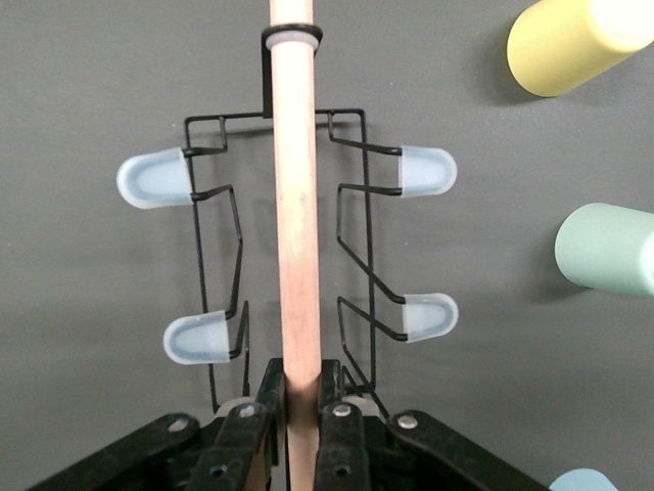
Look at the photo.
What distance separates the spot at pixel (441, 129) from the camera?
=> Estimated at 330 millimeters.
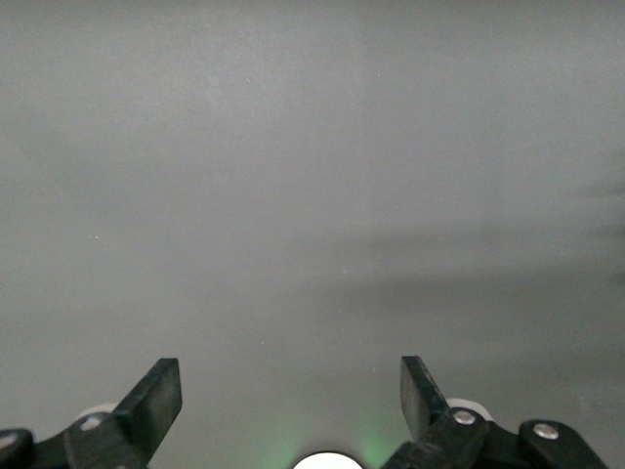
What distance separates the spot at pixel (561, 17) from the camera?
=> Estimated at 505 millimeters.
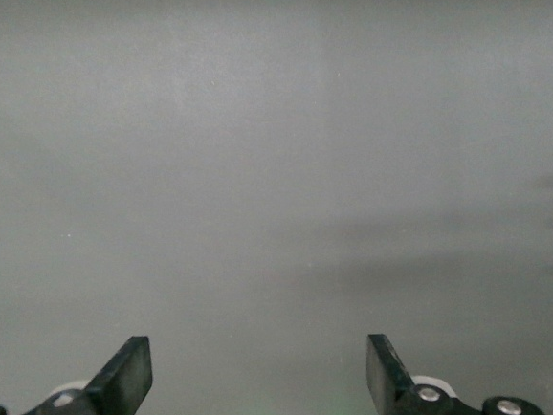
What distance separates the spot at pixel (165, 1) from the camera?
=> Estimated at 530 millimeters.
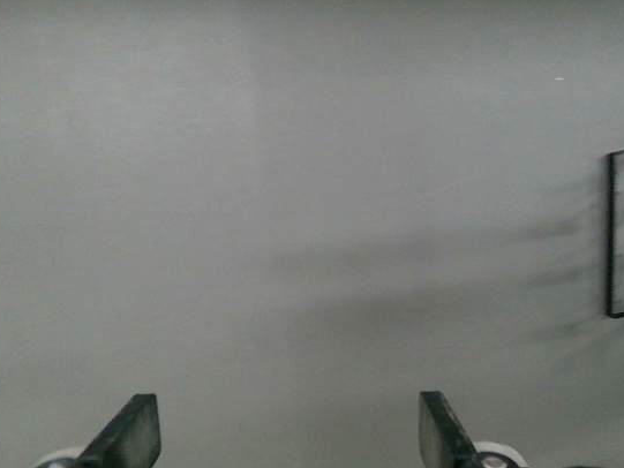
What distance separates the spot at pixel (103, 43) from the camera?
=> Estimated at 478 millimeters.
